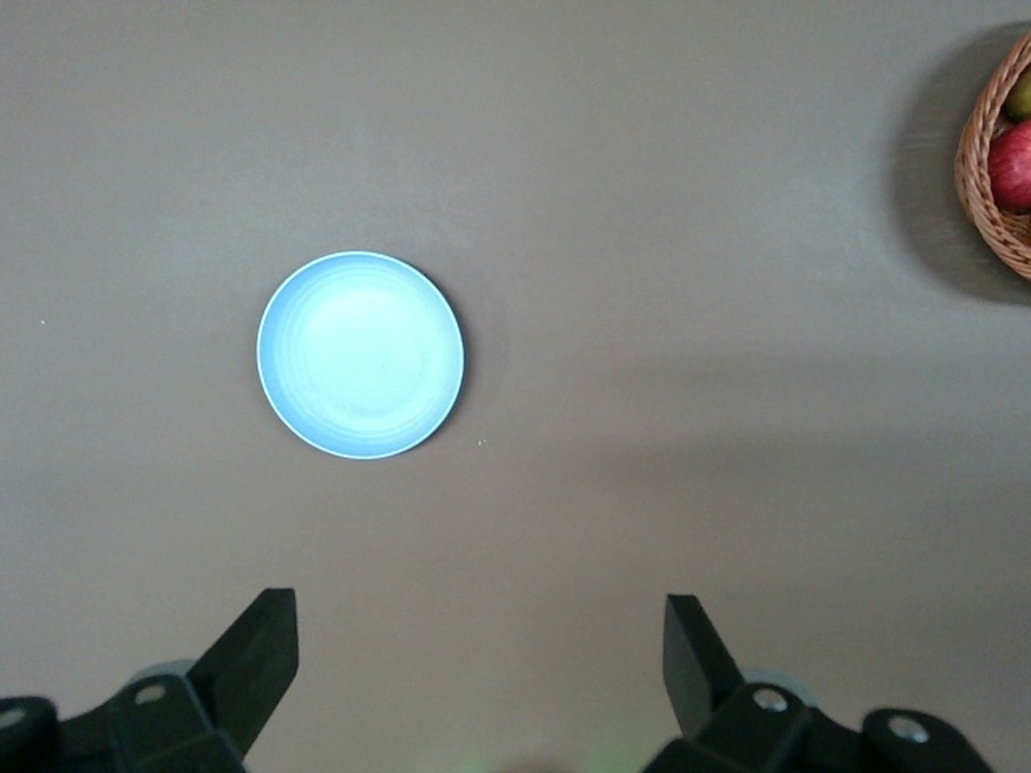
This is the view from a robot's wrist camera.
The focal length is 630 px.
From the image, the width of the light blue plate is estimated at 0.20 m.
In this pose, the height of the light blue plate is 0.02 m.
